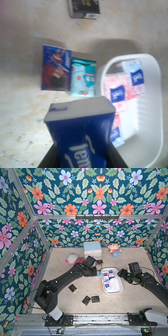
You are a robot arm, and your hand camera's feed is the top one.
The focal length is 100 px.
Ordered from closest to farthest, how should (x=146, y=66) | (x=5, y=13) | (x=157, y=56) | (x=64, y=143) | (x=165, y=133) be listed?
(x=64, y=143), (x=5, y=13), (x=146, y=66), (x=157, y=56), (x=165, y=133)

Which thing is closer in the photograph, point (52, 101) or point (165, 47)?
point (52, 101)

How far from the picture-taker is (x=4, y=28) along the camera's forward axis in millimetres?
173

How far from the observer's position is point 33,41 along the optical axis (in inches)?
7.47

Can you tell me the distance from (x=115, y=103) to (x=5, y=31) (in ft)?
0.75

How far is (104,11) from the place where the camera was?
245 millimetres

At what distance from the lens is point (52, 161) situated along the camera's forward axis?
0.216ft

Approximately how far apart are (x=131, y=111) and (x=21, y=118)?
0.907 feet

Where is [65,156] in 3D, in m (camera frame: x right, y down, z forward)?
(-0.012, 0.045, 0.065)

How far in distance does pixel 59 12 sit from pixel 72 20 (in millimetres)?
28

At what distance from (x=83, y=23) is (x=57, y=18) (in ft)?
0.19

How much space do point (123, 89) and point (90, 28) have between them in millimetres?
149

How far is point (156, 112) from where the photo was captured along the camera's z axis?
24.7cm

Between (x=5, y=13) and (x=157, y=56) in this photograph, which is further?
(x=157, y=56)

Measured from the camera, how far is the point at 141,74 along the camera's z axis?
210 mm

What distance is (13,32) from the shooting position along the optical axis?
0.18m

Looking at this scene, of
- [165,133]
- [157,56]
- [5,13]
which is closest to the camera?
[5,13]

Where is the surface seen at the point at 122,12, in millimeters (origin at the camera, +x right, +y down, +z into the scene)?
(102, -177, 265)

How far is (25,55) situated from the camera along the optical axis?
0.610ft

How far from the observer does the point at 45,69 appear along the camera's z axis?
17.1 cm

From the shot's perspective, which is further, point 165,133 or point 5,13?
point 165,133

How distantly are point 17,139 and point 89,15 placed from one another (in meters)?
0.27

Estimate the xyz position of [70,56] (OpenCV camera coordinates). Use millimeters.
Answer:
(-25, -48, 189)
